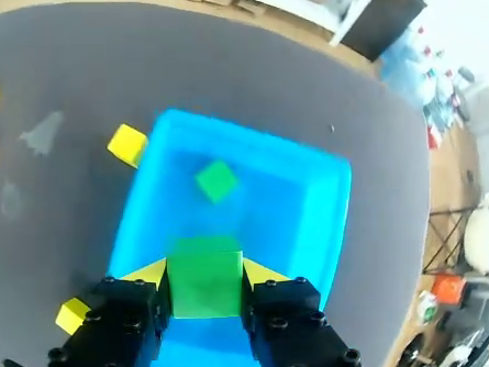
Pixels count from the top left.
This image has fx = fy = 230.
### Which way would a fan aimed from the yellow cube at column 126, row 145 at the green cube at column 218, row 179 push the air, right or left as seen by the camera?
Right

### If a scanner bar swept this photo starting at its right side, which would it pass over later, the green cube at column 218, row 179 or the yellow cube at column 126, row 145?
The yellow cube

